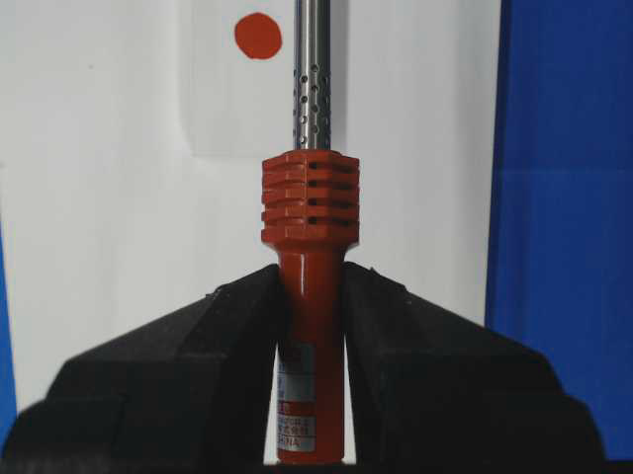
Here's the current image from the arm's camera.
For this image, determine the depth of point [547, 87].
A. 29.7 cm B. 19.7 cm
A.
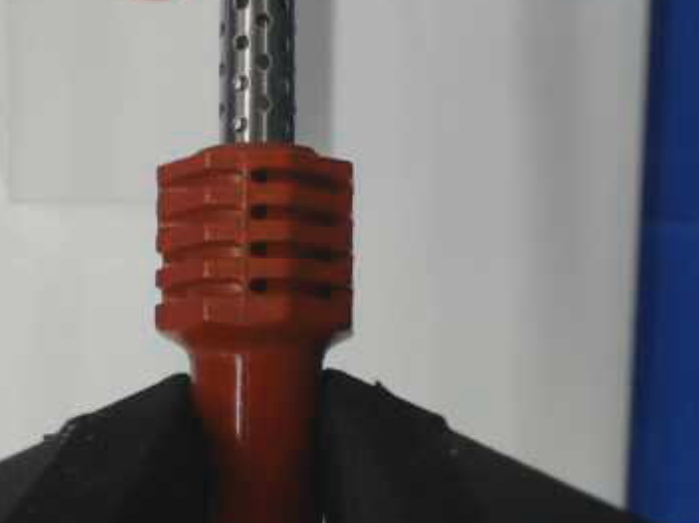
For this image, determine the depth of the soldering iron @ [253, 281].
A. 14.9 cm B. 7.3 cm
A.
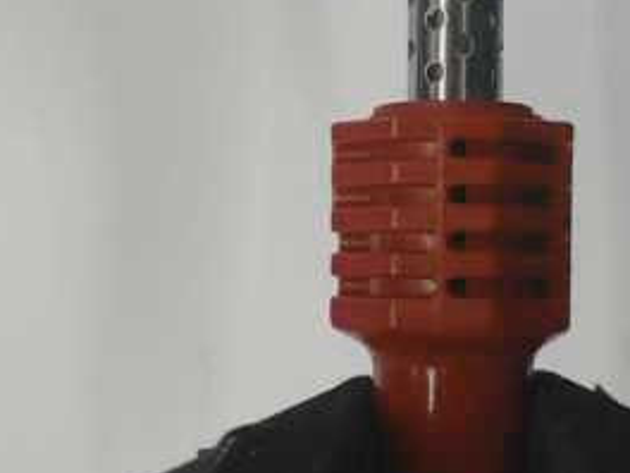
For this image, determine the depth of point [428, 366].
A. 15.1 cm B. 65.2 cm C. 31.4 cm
A.
